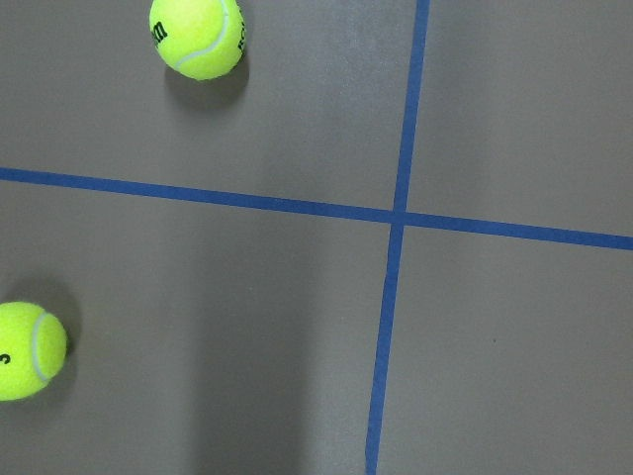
Prompt: How far is the surface at 89,111 to the surface at 603,131, in mm?
Response: about 403 mm

Prompt: How far away does the surface at 175,110 sit from the point where this was shot, in mm?
Response: about 366 mm

Prompt: Could you estimate how far the surface at 603,131 is from the camera, in mm?
Response: about 344 mm

Prompt: The surface at 27,136 — depth, in mm?
Response: about 373 mm

Prompt: distance the surface at 607,86 and the surface at 27,136
[mm]
Response: about 460 mm

Prompt: From the surface at 517,281, how far is the surface at 26,158, in mm?
Response: about 402 mm

Prompt: What's the range from the camera to the surface at 607,86, in mm?
Response: about 346 mm

Prompt: Please report the distance between the lens and the surface at 89,111. [mm]
Response: about 370 mm

